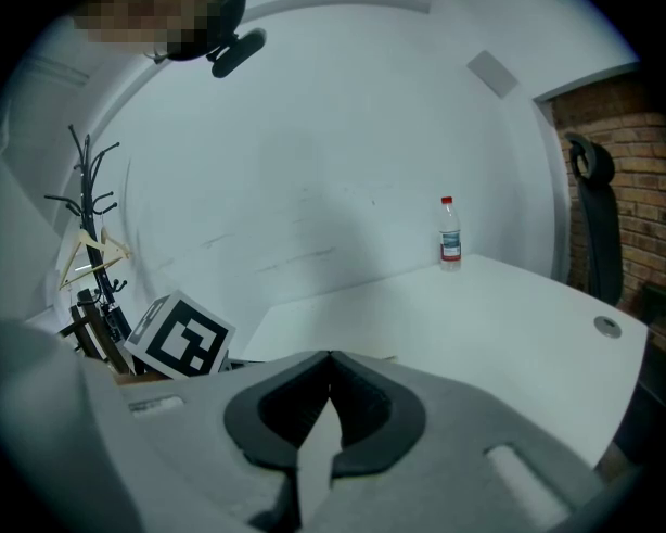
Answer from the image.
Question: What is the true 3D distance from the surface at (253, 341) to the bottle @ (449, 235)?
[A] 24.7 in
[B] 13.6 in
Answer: [A] 24.7 in

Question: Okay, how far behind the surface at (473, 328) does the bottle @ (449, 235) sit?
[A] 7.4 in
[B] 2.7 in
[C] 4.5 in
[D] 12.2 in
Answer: [A] 7.4 in

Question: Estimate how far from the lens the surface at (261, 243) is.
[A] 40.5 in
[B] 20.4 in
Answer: [B] 20.4 in

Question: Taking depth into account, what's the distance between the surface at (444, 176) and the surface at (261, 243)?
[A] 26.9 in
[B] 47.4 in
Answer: [A] 26.9 in

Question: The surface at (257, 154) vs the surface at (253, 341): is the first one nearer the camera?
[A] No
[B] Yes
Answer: [A] No

